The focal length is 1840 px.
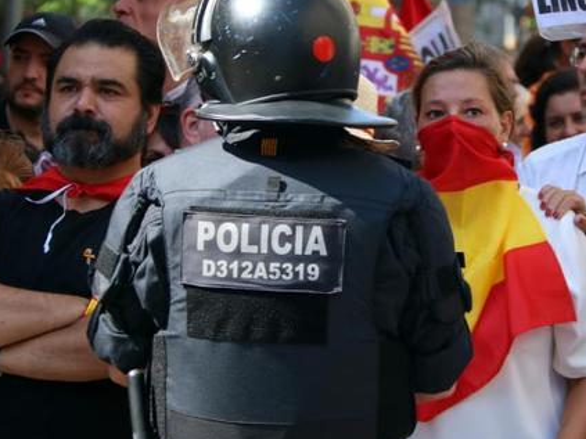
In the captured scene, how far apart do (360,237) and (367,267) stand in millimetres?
65

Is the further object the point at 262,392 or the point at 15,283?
the point at 15,283

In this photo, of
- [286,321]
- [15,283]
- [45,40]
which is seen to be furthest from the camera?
[45,40]

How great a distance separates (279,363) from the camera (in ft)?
11.4

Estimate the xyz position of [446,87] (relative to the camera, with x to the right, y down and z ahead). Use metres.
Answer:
(0.43, -0.37, 5.10)

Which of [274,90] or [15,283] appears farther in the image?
[15,283]

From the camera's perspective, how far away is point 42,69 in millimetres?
7233

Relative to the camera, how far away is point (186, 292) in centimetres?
352

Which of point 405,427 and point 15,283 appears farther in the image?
point 15,283

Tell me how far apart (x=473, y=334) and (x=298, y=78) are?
1143mm

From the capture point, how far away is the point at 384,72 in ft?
26.9

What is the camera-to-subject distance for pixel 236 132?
11.8 feet

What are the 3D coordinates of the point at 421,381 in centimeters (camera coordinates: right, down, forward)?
(26, 32, 366)

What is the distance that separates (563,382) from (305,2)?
1.51 m

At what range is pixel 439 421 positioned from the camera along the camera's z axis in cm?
446

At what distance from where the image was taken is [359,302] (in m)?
3.51

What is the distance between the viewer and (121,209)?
3.64m

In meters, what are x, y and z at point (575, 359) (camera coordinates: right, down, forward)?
(0.70, 0.35, 4.53)

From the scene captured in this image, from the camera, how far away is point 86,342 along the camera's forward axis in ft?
13.8

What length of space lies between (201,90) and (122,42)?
3.20 feet

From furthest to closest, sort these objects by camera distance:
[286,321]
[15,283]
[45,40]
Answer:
1. [45,40]
2. [15,283]
3. [286,321]

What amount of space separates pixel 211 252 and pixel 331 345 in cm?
29

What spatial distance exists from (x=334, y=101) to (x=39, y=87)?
3.81m
